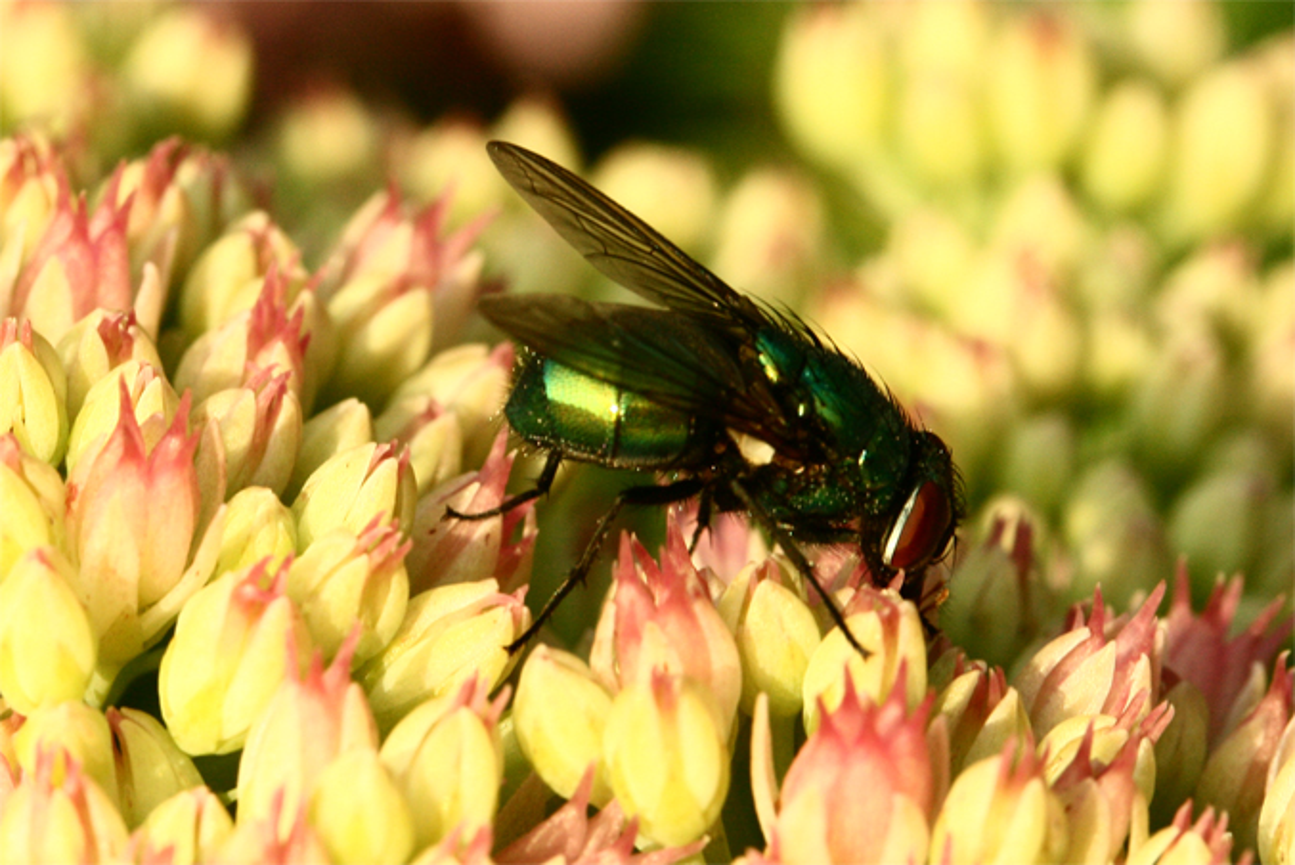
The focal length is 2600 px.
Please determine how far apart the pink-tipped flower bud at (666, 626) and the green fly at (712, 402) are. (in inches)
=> 0.2 in
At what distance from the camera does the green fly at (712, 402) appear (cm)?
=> 4.6 cm
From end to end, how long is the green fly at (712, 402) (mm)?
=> 11 mm
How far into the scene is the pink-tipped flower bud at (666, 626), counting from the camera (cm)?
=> 4.3 cm
